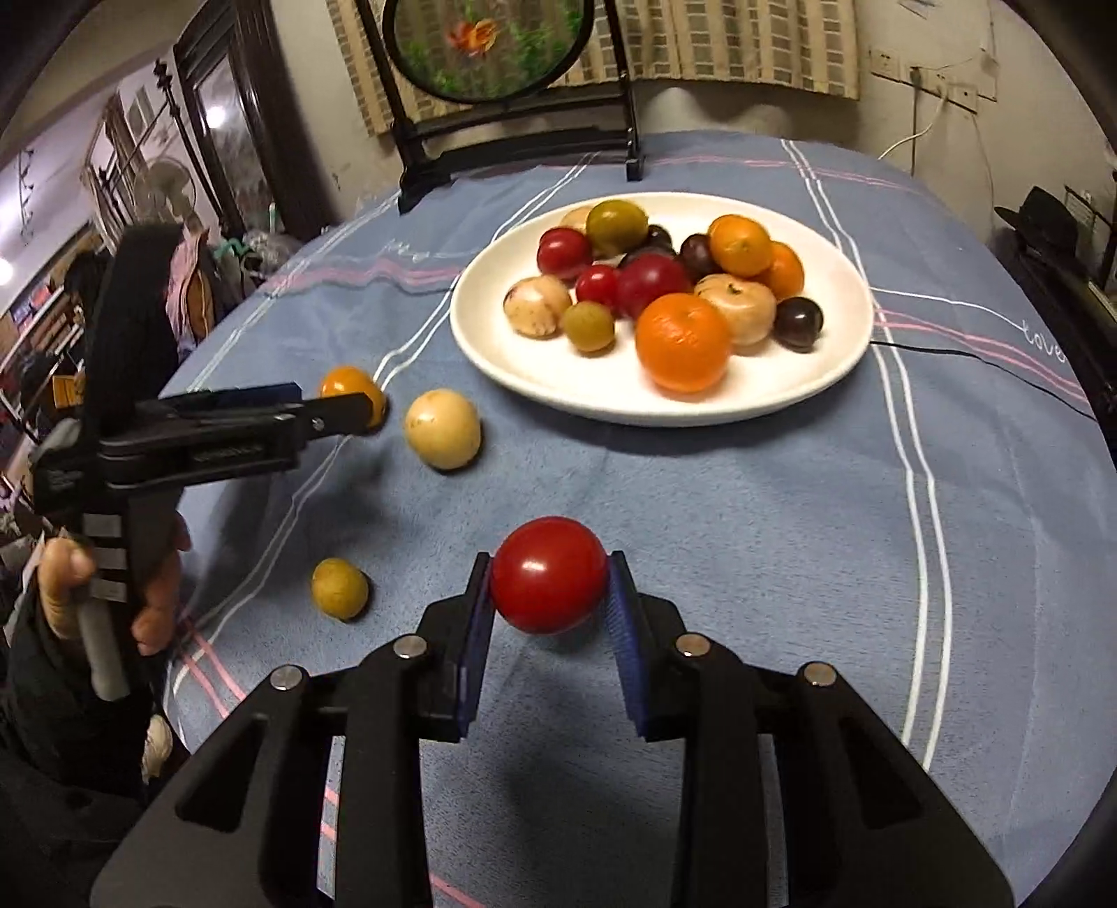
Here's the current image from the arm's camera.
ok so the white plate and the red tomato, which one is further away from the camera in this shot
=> The white plate.
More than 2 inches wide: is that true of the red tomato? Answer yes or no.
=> No.
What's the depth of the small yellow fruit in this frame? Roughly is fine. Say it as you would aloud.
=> Six inches.
